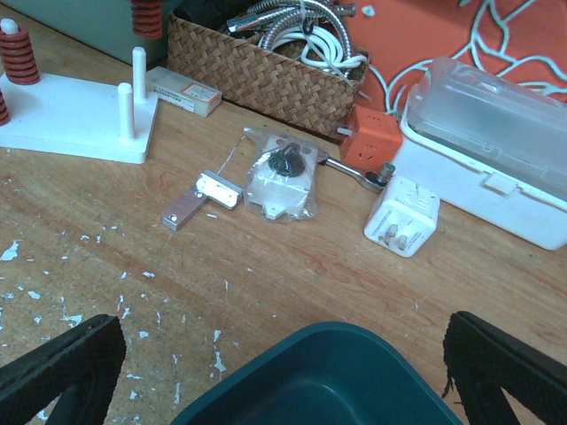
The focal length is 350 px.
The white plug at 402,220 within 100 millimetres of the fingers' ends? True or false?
False.
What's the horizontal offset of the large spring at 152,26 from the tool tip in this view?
139 millimetres left.
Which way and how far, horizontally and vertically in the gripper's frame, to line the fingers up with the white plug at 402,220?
114 millimetres right, then 88 millimetres down.
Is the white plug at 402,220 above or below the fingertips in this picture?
Above.
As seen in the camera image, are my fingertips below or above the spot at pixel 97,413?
Above.
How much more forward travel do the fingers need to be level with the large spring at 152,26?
328 millimetres.
